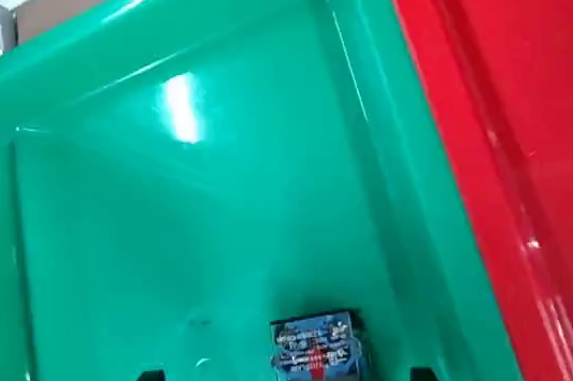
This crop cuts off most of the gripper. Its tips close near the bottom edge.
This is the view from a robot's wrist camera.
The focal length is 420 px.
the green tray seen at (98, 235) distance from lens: 230 mm
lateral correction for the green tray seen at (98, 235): left
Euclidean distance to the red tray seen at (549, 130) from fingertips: 144 mm
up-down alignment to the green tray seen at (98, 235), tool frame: 41 mm up
